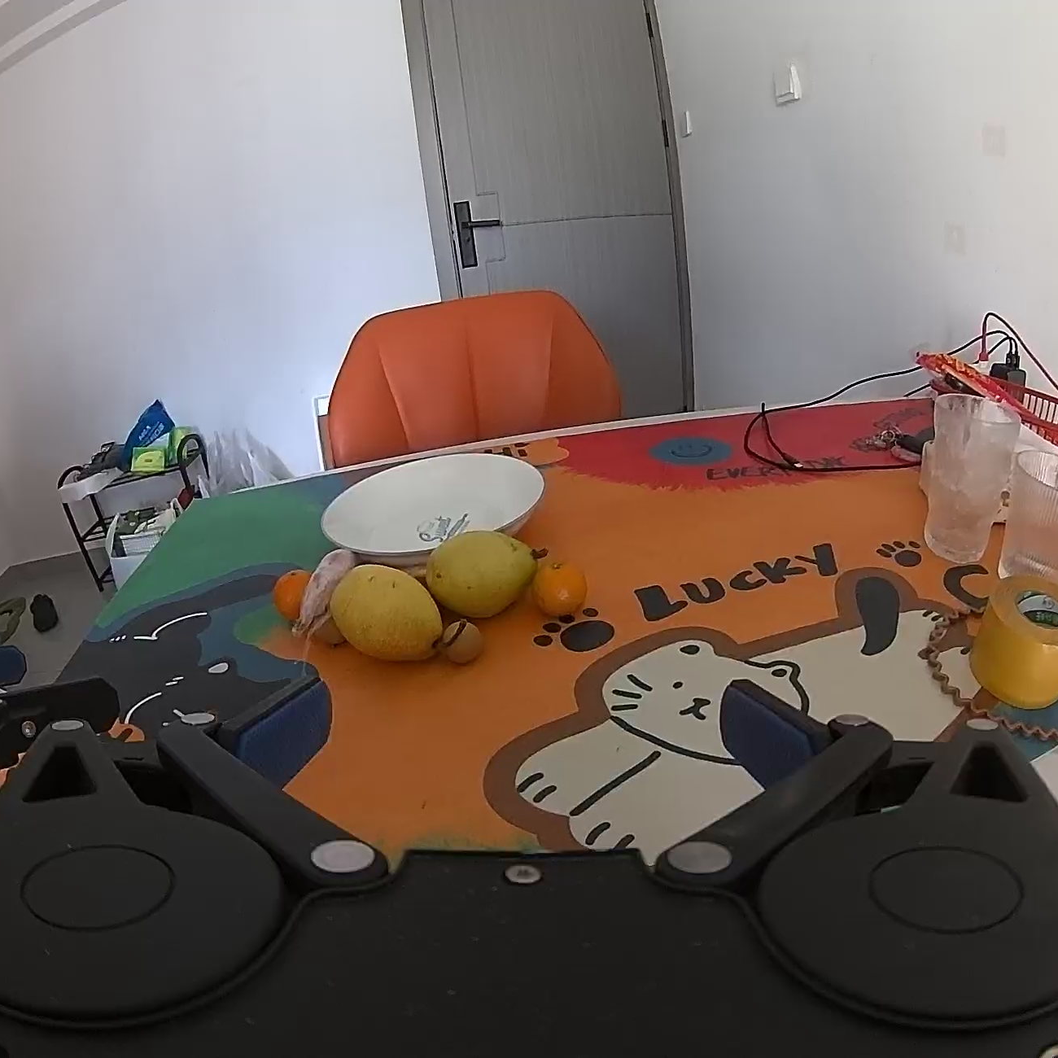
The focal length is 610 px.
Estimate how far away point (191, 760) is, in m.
0.07
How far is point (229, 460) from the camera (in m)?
1.91
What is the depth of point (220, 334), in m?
1.91
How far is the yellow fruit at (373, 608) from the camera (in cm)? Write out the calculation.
Actual span ≈ 7.7 cm
Edges: (334, 591), (439, 637)
Apparent span = √((439 − 334)² + (637 − 591)²) = 115 px
Distance = focal length × actual span ÷ apparent span = 610 × 7.7 ÷ 115 = 40.8 cm
